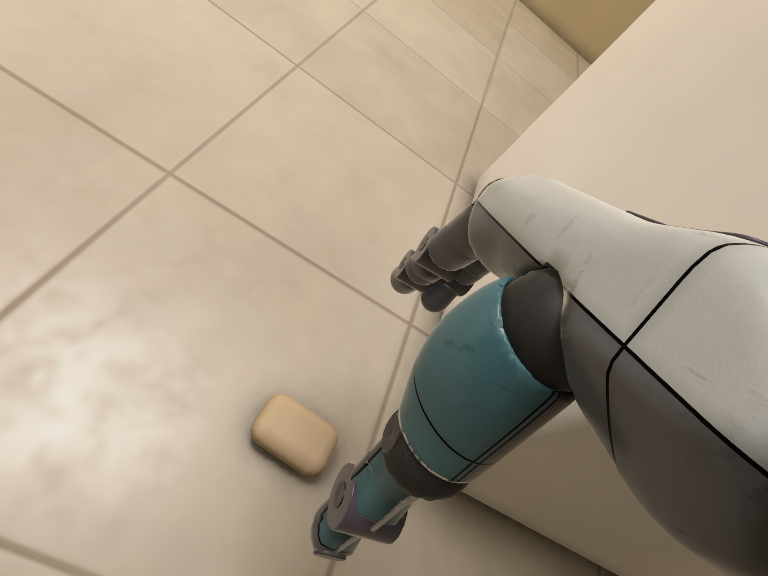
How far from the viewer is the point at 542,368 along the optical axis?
0.091 metres

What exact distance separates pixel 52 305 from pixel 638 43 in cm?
60.3

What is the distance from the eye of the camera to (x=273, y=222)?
1.448 ft

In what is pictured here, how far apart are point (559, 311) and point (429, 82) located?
0.807 metres

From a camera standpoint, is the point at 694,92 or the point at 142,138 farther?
the point at 142,138

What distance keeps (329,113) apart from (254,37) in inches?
5.98

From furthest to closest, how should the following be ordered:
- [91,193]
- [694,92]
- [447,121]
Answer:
[447,121], [91,193], [694,92]

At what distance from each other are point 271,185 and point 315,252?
0.096 m

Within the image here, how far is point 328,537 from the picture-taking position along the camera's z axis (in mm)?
156

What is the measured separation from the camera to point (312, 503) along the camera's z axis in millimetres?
328

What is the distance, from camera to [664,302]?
0.070m

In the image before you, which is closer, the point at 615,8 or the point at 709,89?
the point at 709,89

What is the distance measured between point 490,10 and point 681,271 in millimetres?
1426

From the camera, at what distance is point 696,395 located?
0.197ft

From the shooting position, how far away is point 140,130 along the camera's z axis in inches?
16.26

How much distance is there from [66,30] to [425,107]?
20.23 inches

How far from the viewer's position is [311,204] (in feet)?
1.580

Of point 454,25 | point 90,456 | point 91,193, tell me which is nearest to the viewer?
point 90,456

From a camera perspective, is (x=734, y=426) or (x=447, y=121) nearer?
(x=734, y=426)

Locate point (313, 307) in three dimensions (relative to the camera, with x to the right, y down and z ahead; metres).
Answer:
(-0.073, 0.020, 0.416)

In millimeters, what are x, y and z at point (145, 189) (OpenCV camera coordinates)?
(-228, -94, 385)

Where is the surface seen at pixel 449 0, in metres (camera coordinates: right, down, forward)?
(0.173, -0.759, 1.065)

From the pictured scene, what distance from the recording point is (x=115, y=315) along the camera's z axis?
12.66 inches
